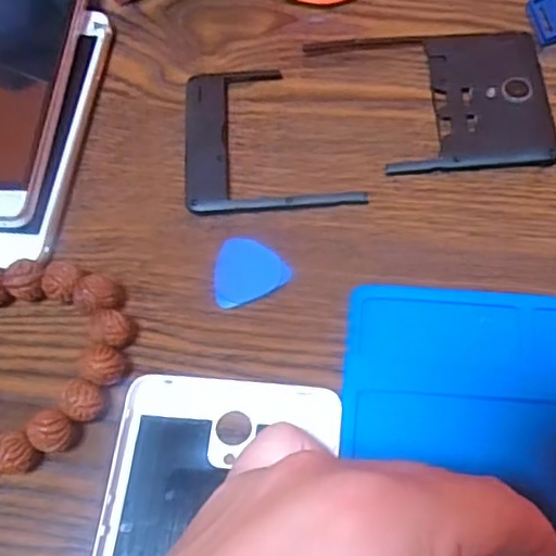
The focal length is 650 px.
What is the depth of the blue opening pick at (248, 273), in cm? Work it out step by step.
Opposite edges: (212, 273), (292, 273)
Real size ≈ 3.1 cm
Size in pixels = 292 - 212 = 80 px
Distance from the camera = focal length · real size / size in pixels = 650 · 3.1 / 80 = 25.2 cm
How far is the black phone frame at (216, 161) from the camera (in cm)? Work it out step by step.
Opposite edges: (184, 195), (367, 195)
Real size ≈ 7.9 cm
Size in pixels = 367 - 184 = 183 px
Distance from the camera = focal length · real size / size in pixels = 650 · 7.9 / 183 = 28.1 cm
